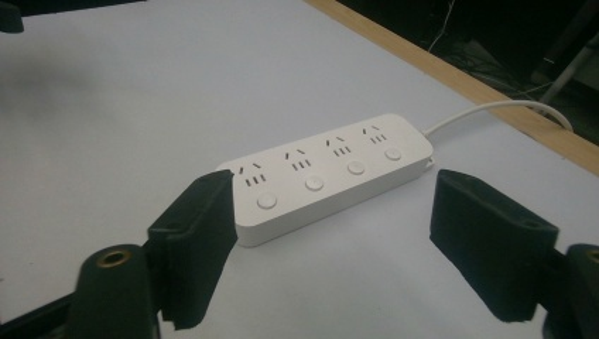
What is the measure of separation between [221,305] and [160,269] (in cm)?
16.4

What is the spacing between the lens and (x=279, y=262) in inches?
9.38

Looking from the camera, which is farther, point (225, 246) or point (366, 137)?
point (366, 137)

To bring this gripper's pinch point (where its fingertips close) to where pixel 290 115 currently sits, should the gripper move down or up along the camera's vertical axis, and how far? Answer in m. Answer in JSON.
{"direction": "up", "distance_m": 0.068}

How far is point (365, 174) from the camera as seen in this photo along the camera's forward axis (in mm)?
263

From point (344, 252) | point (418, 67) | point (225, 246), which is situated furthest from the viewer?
point (418, 67)

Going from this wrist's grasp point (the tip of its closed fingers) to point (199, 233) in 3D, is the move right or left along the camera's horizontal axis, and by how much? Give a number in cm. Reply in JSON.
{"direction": "left", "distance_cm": 3.2}

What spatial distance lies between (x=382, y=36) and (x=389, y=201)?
33.2 cm

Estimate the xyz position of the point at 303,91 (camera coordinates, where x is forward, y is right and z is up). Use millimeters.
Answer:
(383, 5, 97)

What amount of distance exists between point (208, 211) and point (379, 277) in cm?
19.5

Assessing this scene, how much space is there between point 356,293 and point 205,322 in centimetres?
10.9

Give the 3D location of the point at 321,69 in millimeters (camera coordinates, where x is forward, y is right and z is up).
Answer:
(418, 30, 135)

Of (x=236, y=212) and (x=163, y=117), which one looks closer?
(x=236, y=212)

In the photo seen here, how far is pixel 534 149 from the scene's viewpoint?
351 mm

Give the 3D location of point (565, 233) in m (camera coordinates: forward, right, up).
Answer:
(0.280, 0.245, -0.059)

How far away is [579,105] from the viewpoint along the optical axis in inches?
59.64

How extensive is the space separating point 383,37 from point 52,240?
499 mm

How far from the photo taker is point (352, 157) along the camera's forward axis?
0.896 feet

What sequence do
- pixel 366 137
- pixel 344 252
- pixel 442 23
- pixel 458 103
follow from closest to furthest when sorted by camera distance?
1. pixel 344 252
2. pixel 366 137
3. pixel 458 103
4. pixel 442 23

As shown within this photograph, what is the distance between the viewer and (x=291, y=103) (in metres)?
0.36

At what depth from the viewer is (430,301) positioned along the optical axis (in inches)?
9.03

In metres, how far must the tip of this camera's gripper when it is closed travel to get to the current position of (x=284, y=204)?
0.13

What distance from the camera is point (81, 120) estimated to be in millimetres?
316

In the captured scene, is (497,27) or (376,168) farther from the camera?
(497,27)

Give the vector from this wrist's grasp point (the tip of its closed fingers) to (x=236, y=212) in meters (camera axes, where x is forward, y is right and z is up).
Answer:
(0.115, -0.055, -0.026)

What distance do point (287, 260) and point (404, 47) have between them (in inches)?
15.70

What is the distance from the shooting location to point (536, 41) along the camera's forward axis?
1.50 meters
